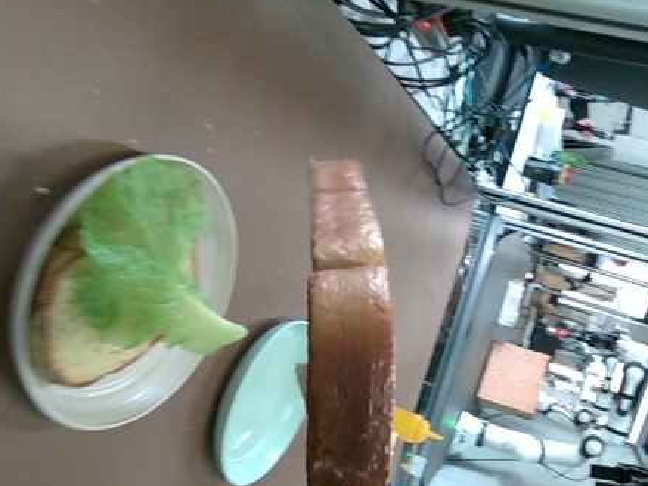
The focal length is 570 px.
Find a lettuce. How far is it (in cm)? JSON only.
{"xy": [142, 222], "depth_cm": 36.4}
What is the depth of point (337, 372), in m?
0.115
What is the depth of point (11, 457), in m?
0.368
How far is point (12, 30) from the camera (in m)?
0.288
